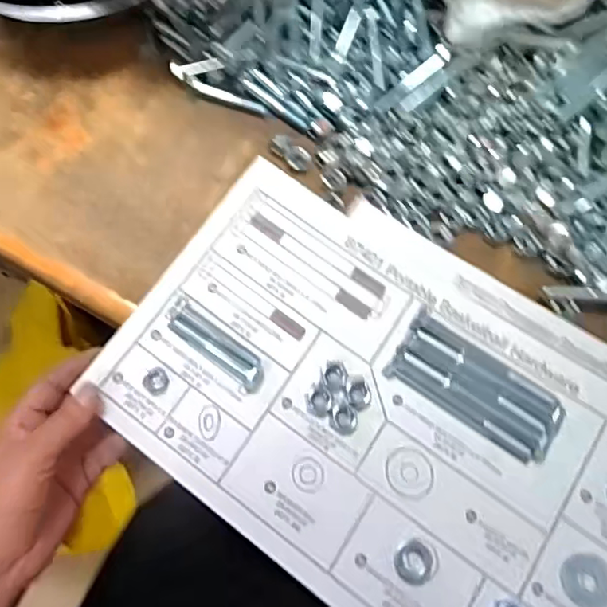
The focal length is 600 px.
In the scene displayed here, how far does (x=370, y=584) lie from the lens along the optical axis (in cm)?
41.5

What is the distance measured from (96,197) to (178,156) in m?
0.077

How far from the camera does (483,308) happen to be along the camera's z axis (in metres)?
0.468

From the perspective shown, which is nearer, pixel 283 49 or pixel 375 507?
pixel 375 507

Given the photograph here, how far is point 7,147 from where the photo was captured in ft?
1.549

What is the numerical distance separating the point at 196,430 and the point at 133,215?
177 mm

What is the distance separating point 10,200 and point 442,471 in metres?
0.380

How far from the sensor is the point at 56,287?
17.42 inches

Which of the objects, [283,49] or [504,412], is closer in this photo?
[504,412]

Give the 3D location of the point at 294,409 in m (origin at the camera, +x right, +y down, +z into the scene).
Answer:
(-0.010, 0.069, 0.431)

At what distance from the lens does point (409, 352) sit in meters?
0.446

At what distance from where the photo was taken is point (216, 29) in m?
0.489

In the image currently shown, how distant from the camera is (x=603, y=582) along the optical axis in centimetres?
42.5

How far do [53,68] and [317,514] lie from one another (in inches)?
16.65

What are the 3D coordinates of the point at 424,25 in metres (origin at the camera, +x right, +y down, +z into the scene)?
(0.096, -0.229, 0.479)

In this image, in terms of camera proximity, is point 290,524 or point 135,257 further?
point 135,257

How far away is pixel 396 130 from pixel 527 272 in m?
0.154

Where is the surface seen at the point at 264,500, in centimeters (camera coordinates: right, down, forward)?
(-3.0, 12.5, 41.6)

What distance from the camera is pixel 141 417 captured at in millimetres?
410

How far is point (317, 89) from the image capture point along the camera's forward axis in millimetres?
499

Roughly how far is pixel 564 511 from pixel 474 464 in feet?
0.197
